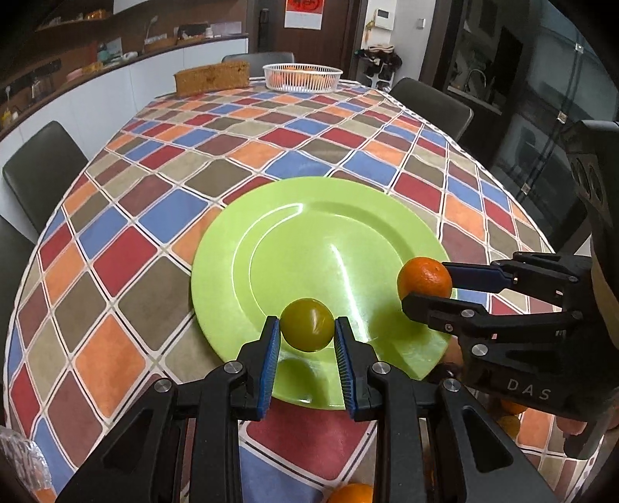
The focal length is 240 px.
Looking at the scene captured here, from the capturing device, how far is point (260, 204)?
22.1 centimetres

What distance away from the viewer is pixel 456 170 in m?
0.37

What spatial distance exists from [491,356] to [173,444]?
112 mm

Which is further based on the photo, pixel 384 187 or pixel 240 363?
pixel 384 187

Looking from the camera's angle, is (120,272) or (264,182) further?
(264,182)

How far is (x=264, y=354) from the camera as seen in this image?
87 millimetres

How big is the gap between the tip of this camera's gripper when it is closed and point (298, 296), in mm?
51

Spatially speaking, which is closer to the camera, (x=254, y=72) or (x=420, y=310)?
(x=420, y=310)

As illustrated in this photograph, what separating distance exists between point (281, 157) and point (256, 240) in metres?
0.17

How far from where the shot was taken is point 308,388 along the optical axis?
0.13 m

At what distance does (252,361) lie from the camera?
3.27 inches

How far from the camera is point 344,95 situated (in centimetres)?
60.8

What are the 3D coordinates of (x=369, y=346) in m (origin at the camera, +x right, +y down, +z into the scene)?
(0.026, 0.035, 0.093)

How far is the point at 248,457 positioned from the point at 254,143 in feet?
1.27

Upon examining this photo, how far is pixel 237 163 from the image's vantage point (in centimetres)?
29.5

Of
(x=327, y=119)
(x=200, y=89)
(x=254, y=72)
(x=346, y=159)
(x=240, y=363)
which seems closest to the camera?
(x=240, y=363)

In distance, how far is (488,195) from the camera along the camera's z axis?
33.2 cm

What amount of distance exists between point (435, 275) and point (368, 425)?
10.8 centimetres

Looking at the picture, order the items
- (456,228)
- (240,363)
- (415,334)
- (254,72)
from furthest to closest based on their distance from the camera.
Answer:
(254,72) > (456,228) > (415,334) > (240,363)

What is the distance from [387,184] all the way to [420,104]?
1.789 ft

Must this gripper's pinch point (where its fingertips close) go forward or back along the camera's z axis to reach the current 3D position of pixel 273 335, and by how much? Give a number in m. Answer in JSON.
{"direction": "back", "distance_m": 0.028}

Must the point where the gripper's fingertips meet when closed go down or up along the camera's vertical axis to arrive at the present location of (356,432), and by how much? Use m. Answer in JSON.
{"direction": "down", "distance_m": 0.077}

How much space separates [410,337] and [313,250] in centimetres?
10.8

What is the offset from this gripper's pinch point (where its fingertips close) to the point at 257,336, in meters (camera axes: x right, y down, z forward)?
(-0.033, 0.014, 0.020)

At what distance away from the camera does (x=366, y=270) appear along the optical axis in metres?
0.20

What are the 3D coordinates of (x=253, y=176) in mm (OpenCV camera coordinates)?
(-67, -108, 278)

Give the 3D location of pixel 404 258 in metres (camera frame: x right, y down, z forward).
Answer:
(0.090, -0.004, 0.208)
